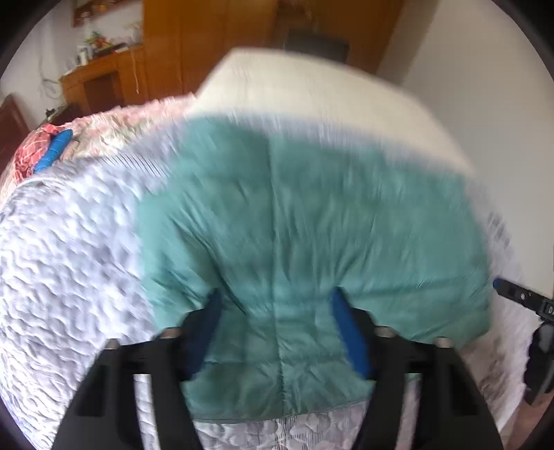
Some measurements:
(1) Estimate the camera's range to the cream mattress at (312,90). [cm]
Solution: 50.4 centimeters
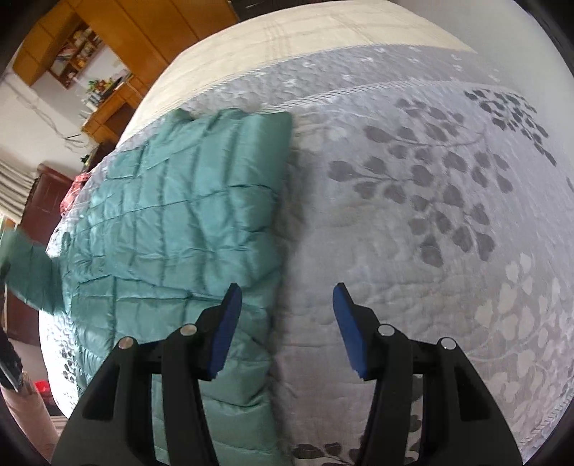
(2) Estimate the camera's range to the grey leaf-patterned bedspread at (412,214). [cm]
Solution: 16.0 centimeters
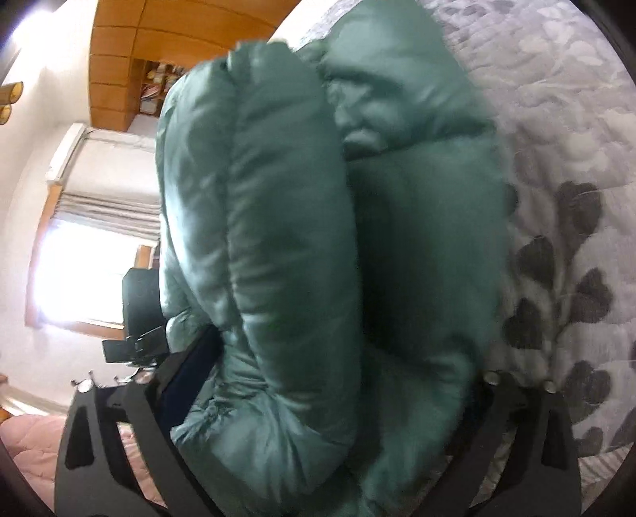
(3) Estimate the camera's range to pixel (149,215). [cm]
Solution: 219.7 centimeters
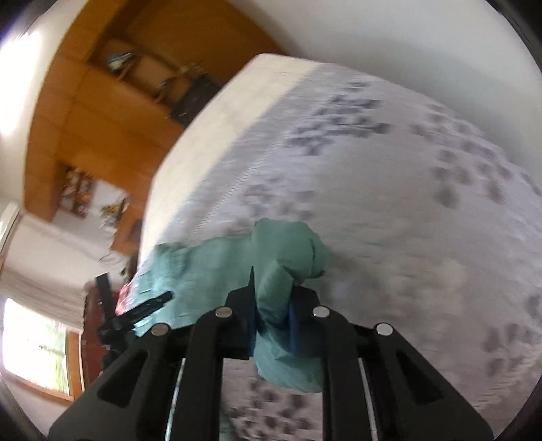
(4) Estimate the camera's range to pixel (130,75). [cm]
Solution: 134.2 centimeters
